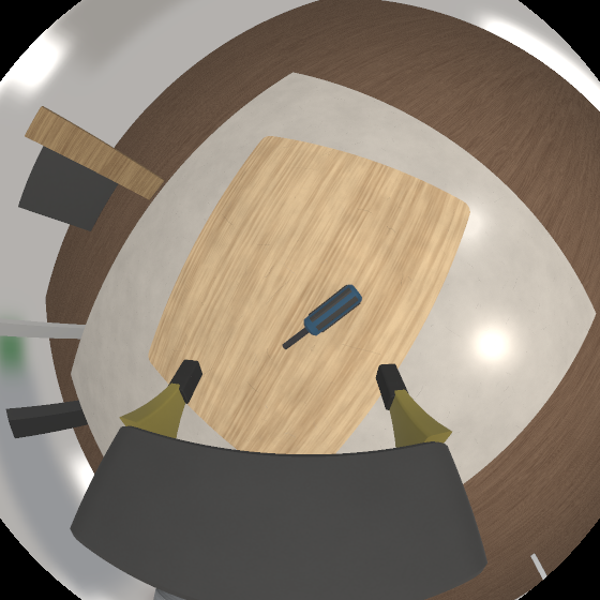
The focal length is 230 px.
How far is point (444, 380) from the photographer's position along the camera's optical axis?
210 mm

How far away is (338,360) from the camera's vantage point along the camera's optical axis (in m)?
0.25

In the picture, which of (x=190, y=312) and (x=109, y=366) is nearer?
(x=190, y=312)

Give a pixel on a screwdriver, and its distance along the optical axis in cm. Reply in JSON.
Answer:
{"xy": [328, 313], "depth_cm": 23.3}

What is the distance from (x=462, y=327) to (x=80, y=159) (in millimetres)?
2141

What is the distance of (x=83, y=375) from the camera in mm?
448

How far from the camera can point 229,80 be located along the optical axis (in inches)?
63.90

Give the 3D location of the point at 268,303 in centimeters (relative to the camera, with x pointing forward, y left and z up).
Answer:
(28.0, 3.9, -0.5)

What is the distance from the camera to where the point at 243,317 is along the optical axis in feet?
0.95

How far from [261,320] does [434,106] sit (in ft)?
5.88

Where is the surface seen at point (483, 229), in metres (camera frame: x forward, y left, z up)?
(0.210, -0.224, 0.085)

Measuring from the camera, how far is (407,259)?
0.775ft

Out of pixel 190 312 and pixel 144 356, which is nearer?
pixel 190 312

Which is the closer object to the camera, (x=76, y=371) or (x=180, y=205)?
(x=180, y=205)

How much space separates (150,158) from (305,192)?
2.62 meters

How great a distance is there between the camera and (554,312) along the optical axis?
0.17 meters

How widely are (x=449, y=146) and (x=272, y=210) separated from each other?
0.28 metres

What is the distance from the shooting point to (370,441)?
226 millimetres
